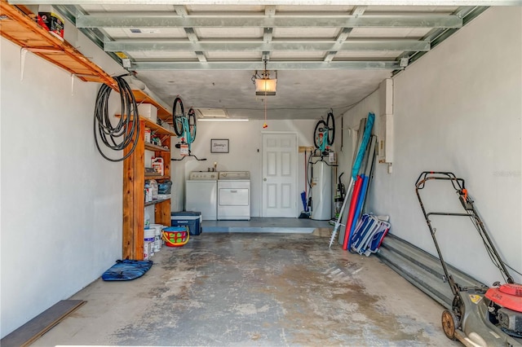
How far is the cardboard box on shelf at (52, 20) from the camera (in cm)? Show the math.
Edges: (37, 11), (64, 32)
Physical span ≈ 22.0 cm
Apparent span = sqrt((64 - 37)^2 + (32 - 11)^2) = 34 px
Focal length ≈ 300 px
Distance = focal length * physical span / apparent span = 300 * 22.0 / 34 = 194.1 cm
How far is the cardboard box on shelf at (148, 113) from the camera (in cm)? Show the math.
Edges: (137, 106), (157, 115)
Physical span ≈ 28.1 cm
Apparent span = sqrt((157 - 137)^2 + (115 - 106)^2) = 22 px
Distance = focal length * physical span / apparent span = 300 * 28.1 / 22 = 383.2 cm
